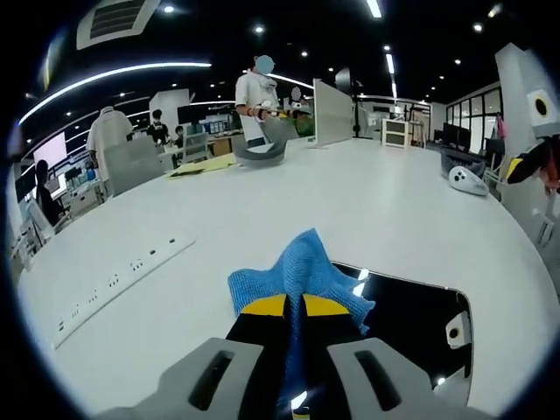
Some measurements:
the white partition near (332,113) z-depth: 97 centimeters
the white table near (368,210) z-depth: 26 centimeters
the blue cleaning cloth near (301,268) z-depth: 13 centimeters
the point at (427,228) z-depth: 20 centimeters
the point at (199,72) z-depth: 347 centimeters
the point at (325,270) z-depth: 14 centimeters
